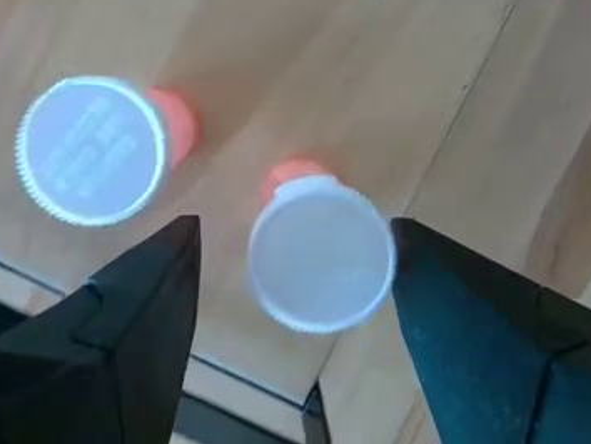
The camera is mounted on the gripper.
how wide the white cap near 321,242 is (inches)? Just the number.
1.0
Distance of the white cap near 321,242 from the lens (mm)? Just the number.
95
